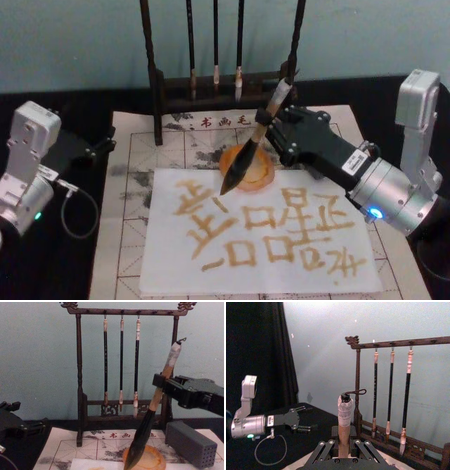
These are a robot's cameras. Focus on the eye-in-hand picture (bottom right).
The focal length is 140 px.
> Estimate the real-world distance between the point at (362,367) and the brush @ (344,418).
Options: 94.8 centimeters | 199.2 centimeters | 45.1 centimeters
45.1 centimeters
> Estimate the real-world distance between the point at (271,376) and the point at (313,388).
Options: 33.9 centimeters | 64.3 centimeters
33.9 centimeters
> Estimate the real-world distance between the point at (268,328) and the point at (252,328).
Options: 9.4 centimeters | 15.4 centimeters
9.4 centimeters
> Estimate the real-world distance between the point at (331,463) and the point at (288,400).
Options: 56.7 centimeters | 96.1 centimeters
96.1 centimeters
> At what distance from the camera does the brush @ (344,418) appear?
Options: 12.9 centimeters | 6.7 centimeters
12.9 centimeters
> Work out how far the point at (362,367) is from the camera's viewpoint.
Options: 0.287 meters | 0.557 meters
0.557 meters
